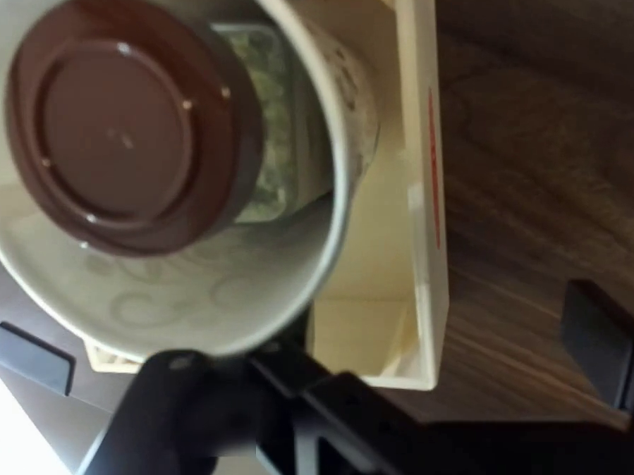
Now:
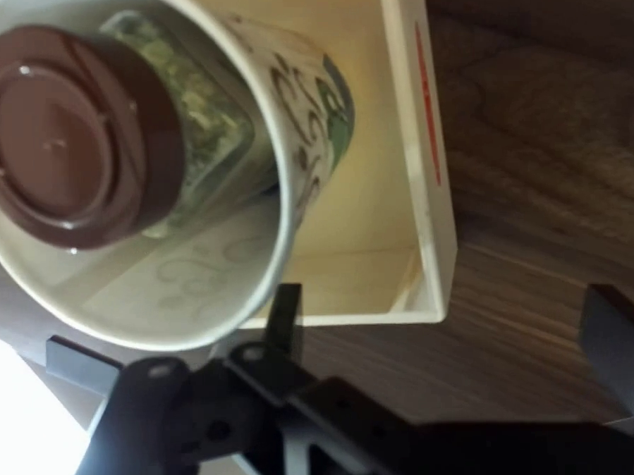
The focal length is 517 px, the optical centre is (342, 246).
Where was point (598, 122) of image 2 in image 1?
[581, 150]
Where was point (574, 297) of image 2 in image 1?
[547, 326]
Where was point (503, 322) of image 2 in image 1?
[470, 345]
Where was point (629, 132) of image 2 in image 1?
[610, 163]
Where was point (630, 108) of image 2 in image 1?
[613, 139]
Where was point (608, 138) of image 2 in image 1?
[589, 167]
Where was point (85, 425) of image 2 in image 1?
[35, 419]
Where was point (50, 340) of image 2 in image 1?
out of view
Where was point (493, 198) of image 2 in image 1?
[470, 217]
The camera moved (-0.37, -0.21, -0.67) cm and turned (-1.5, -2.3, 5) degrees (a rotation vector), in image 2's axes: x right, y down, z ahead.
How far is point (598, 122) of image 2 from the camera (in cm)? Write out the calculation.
Match in image 1: (581, 150)
Lens distortion: small
Corrected for the turn = (581, 150) rotated by (1.5, 2.3, -5) degrees = (598, 112)
Parallax in y = 112 - 122 = -10 px
Pixels from centre = 112 - 246 = -134 px
Depth = (focal length * move down - pixels from centre * move ahead) / parallax = (517 * (-0.21) - (-134) * (-0.67)) / (-10) = (-108.57 - 89.78) / (-10) = -198.35 / (-10) = 19.8 cm
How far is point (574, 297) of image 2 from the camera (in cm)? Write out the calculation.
Match in image 1: (547, 326)
Lens distortion: small
Corrected for the turn = (547, 326) rotated by (1.5, 2.3, -5) degrees = (576, 294)
Parallax in y = 294 - 297 = -3 px, too small to triangulate
Depth ≈ 22.0 cm
